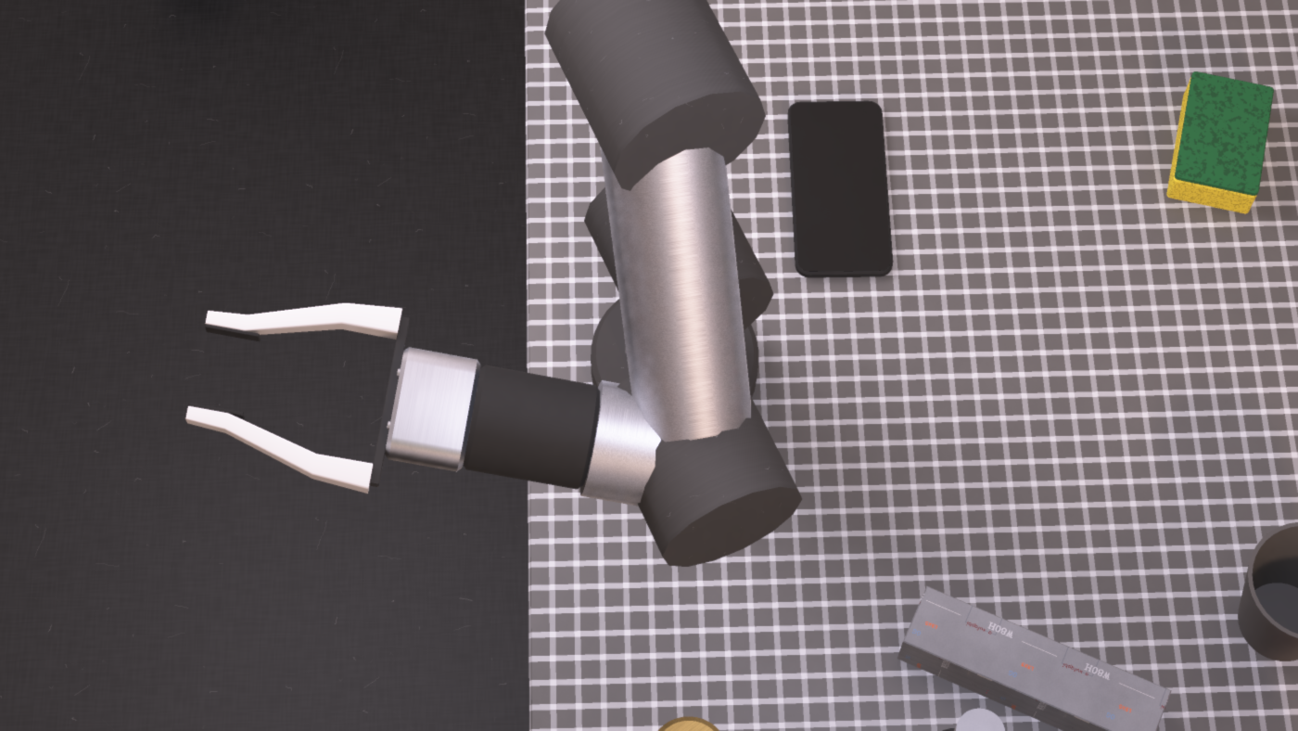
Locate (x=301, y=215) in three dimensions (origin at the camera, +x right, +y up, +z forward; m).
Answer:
(-0.396, 0.171, 2.566)

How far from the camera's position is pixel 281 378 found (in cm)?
247.8

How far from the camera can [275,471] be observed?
7.972ft

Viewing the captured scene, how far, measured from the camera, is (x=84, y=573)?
237.9 cm

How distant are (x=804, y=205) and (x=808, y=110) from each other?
0.288 ft

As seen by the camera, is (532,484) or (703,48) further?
(532,484)

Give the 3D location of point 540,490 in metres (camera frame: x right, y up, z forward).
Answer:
(-0.081, -0.093, 1.682)

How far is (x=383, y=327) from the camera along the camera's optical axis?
141.4cm

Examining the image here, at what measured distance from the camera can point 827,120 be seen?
5.945 feet

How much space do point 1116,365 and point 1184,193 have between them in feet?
0.522

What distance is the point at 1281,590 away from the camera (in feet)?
5.401

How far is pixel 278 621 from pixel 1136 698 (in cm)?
107.1

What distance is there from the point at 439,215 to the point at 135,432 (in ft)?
1.374

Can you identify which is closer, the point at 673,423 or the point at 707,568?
the point at 673,423

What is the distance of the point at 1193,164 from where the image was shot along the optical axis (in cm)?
176.4

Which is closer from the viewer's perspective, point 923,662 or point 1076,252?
point 923,662

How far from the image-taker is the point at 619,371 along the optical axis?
1.686 meters

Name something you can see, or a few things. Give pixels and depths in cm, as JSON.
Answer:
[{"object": "phone", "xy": [839, 189], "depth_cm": 178.4}, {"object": "sponge", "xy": [1220, 142], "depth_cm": 177.3}]
